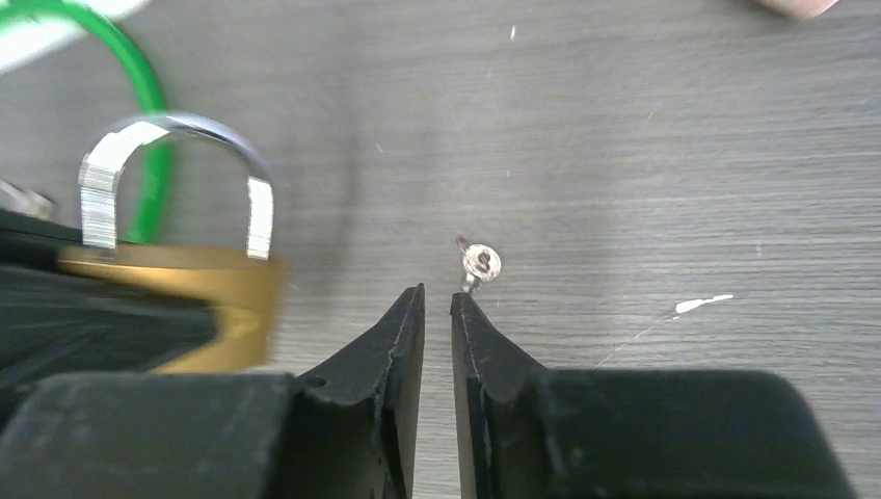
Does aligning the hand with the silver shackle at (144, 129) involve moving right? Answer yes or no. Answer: No
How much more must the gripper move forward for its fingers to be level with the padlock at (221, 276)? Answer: 1.3 cm
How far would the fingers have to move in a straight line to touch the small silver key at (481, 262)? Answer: 8.9 cm
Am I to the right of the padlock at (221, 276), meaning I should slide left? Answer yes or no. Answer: Yes
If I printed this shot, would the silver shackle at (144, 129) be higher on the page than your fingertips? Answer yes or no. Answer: Yes
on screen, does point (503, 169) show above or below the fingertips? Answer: Above
